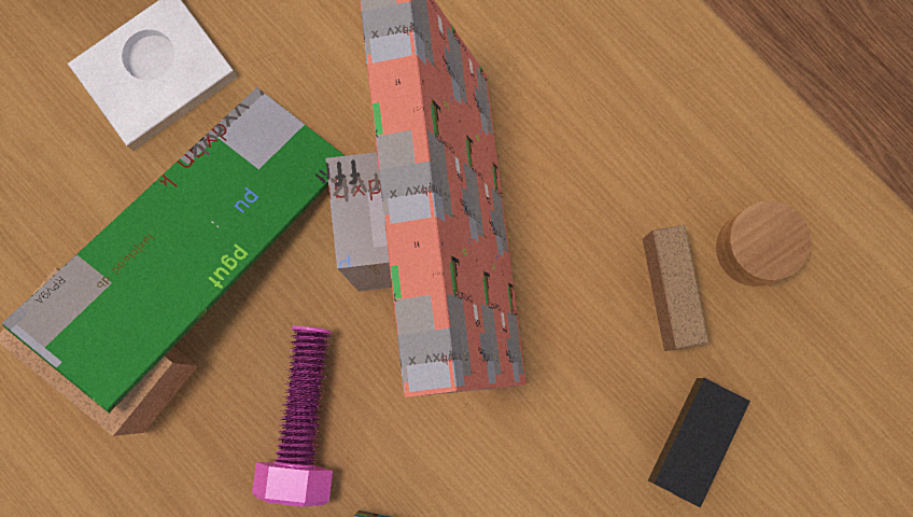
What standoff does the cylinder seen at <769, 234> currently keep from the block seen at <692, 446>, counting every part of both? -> 5.2 cm
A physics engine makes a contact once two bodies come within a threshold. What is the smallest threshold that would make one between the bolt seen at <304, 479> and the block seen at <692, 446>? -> 14.9 cm
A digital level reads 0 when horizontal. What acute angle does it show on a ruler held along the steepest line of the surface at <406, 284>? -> 13 degrees
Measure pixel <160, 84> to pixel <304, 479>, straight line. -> 20.6 cm
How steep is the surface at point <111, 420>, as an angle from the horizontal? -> 0 degrees
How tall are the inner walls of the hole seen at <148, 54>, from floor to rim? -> 0.9 cm
